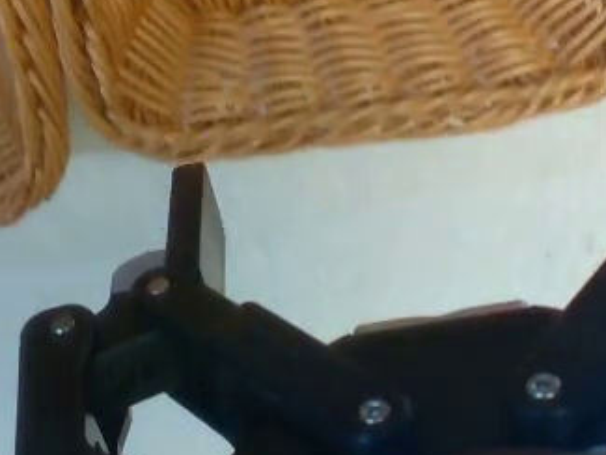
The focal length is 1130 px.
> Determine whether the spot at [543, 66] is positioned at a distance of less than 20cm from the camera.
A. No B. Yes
A. No
